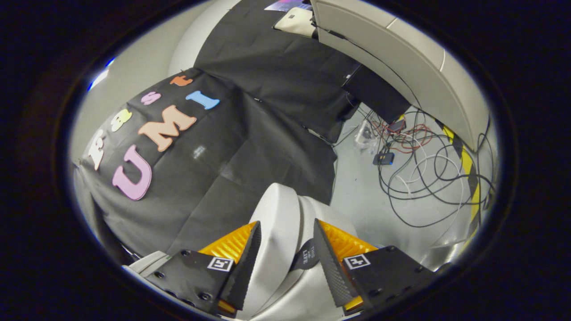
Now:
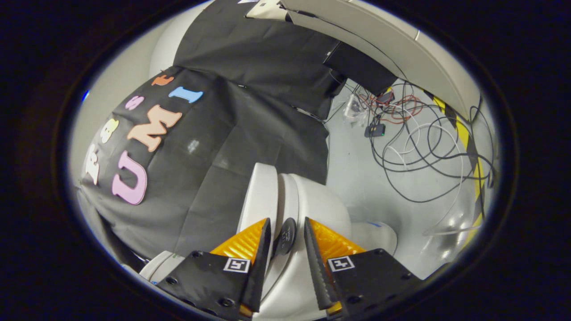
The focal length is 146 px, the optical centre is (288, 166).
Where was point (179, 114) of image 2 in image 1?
[194, 118]
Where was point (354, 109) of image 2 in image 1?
[365, 136]
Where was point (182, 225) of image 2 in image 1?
[179, 230]
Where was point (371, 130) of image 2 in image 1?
[380, 158]
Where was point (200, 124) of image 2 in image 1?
[213, 132]
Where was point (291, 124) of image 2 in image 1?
[301, 144]
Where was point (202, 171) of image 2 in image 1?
[208, 180]
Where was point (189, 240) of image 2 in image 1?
[185, 244]
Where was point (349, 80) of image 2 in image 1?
[362, 104]
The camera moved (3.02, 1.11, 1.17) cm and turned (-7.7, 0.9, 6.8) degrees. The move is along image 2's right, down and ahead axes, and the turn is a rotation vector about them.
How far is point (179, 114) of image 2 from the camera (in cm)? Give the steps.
In image 1: (194, 118)
Lens distortion: too large to triangulate
Depth by eye ≈ 69.0 cm
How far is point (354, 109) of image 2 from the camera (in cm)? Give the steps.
In image 1: (365, 136)
Lens distortion: too large to triangulate
Depth by eye ≈ 69.7 cm
